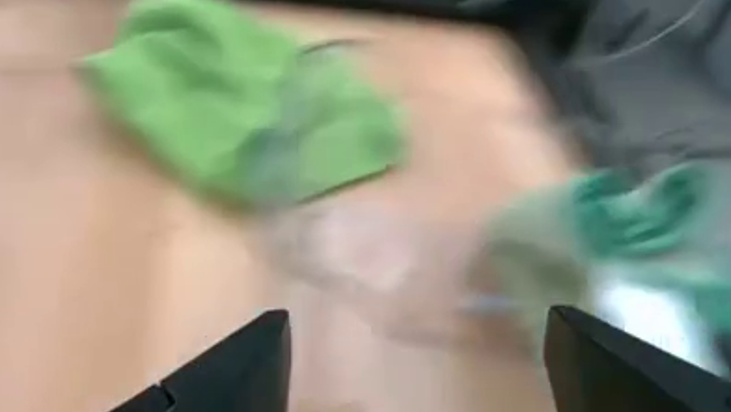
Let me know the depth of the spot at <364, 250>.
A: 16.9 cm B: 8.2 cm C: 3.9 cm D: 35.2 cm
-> D
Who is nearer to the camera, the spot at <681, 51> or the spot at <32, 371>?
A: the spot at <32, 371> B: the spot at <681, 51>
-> A
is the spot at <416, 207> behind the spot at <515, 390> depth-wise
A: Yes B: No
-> A
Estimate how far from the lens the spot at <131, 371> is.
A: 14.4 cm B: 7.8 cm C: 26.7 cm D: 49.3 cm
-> C
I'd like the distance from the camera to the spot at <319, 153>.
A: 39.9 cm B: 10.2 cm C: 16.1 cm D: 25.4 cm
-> A
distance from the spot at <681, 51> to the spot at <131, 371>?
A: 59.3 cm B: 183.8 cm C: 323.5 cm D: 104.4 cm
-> C
